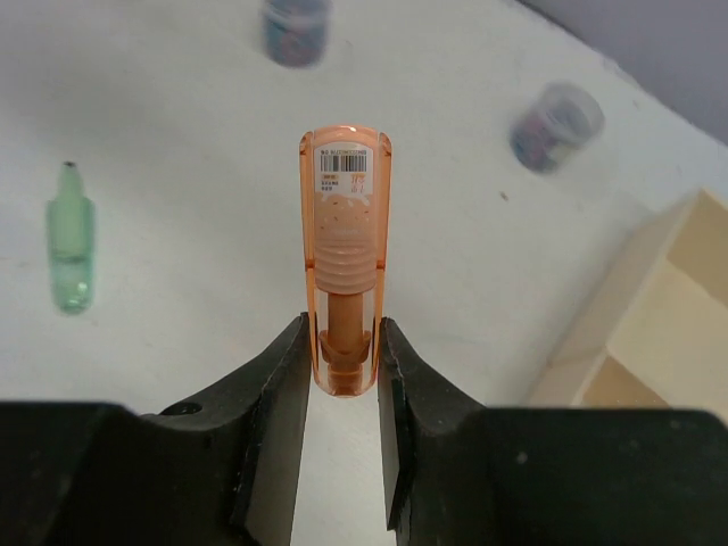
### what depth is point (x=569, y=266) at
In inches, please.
It's 14.9 inches away.

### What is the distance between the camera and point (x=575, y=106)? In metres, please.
Roughly 0.375 metres.

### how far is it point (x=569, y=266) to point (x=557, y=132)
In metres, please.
I'd say 0.112 metres.

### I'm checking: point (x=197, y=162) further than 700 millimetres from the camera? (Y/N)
N

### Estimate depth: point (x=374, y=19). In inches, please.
Somewhere near 17.3 inches.

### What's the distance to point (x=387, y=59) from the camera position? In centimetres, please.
That's 42.4 centimetres.

